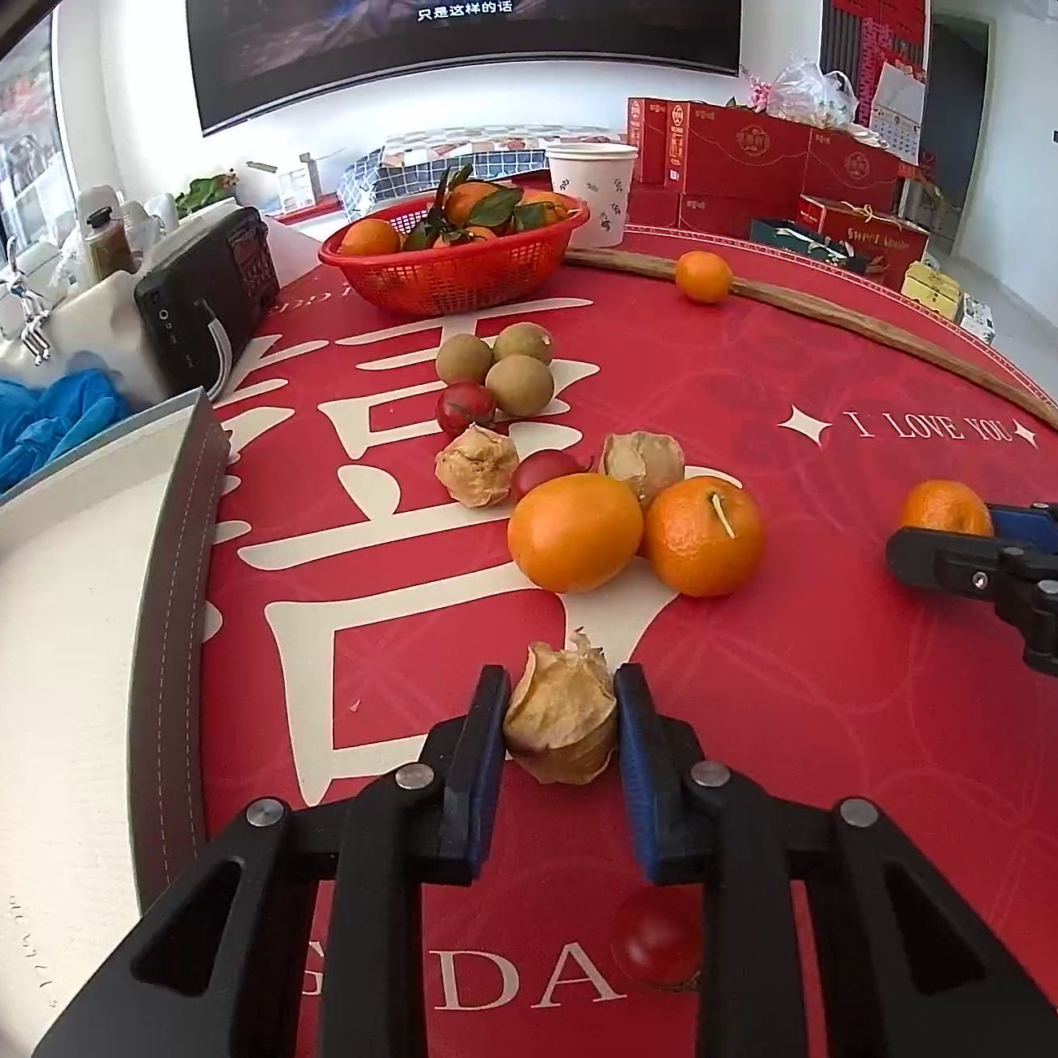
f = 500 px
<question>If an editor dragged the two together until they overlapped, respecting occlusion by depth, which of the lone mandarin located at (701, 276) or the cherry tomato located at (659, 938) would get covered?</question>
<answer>the lone mandarin</answer>
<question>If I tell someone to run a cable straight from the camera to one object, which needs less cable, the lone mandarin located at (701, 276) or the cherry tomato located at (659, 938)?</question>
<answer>the cherry tomato</answer>
